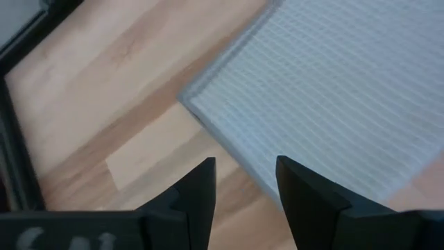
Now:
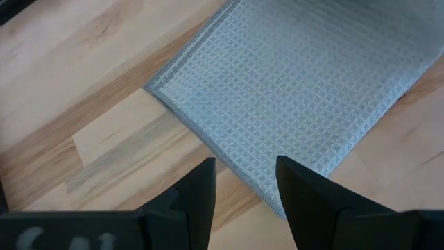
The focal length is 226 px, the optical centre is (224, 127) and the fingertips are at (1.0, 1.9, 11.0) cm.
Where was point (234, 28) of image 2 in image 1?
[275, 35]
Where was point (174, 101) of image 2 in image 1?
[208, 115]
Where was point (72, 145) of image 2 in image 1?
[105, 169]
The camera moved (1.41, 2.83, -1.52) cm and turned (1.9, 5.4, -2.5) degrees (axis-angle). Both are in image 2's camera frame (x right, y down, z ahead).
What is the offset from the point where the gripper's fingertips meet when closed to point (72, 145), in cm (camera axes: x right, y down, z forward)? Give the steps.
In image 1: (105, 169)
Lens distortion: small
With the camera's turn undone = (105, 169) rotated by (-1.9, -5.4, 2.5) degrees = (73, 173)
Shift in y = 173 - 145 = 28 px
Pixels from centre = 173 - 127 = 46 px
Depth = (focal length * move down - pixels from centre * move ahead) / shift = (226 * 2.83 - 46 * (-1.52)) / 28 = (639.58 - (-69.92)) / 28 = 709.5 / 28 = 25.3 cm
Right of the camera ~ -17.2 cm
Down from the camera ~ 2.1 cm
Offset = (right, down, depth) - fingertips = (-17.2, 2.1, 25.3) - (1.0, 1.9, 11.0) = (-18.2, 0.2, 14.3) cm
Between the fingers? no
